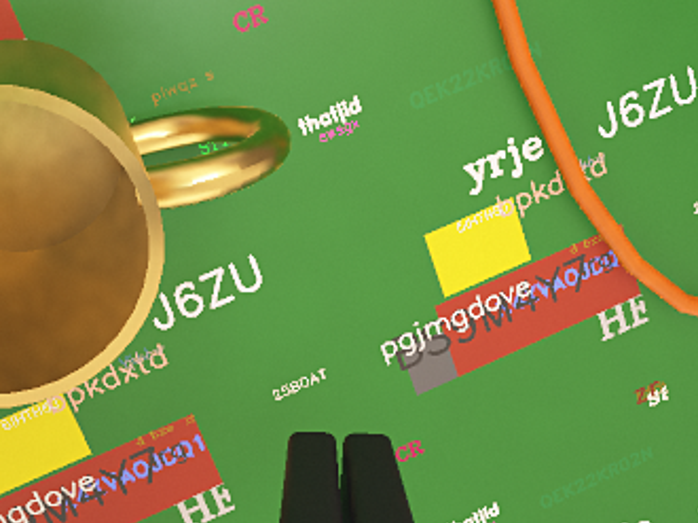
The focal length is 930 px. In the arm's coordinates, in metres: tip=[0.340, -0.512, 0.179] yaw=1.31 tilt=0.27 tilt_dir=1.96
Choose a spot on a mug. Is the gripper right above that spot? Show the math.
Mug: pixel (15, 223)
Spot straight below the gripper: (185, 185)
Gap right in the picture ≈ -0.050 m
Gap up in the picture ≈ -0.009 m
Picture right, in the arm's axes = (cos(yaw), sin(yaw)) = (cos(1.31), sin(1.31)) = (0.258, 0.966)
Picture up, in the arm's axes = (-sin(yaw), cos(yaw)) = (-0.966, 0.258)
Move = gap right × picture right + gap up × picture up = -0.050 × (0.258, 0.966) + (-0.009) × (-0.966, 0.258) = (-0.004, -0.051) m
New position = tip + move = (0.340, -0.512) + (-0.004, -0.051) = (0.336, -0.563) m
Length of the move = √((-0.004)² + (-0.051)²) = 0.051 m
Lined up (within 0.02 m)? 0.051 ≥ 0.02, so no
